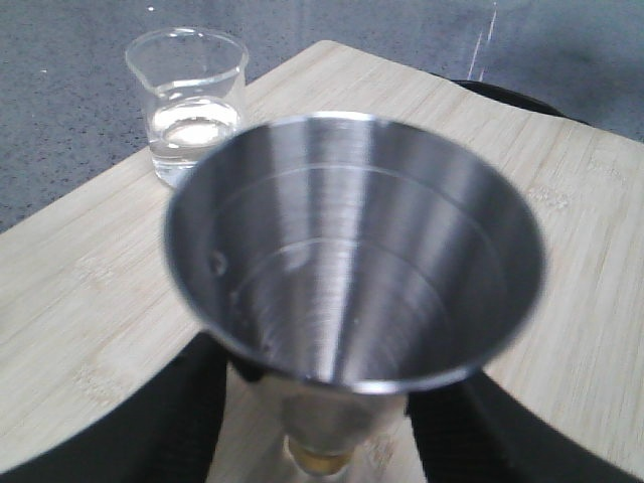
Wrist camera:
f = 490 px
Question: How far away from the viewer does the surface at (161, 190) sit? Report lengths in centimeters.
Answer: about 23.2 cm

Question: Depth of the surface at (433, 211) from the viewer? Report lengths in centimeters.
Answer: about 9.4 cm

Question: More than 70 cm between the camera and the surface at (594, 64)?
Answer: no

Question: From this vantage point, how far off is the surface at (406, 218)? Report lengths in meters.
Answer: about 0.101 m

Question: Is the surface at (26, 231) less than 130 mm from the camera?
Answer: no

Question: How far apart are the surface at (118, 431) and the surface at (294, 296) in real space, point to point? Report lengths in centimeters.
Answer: about 5.8 cm

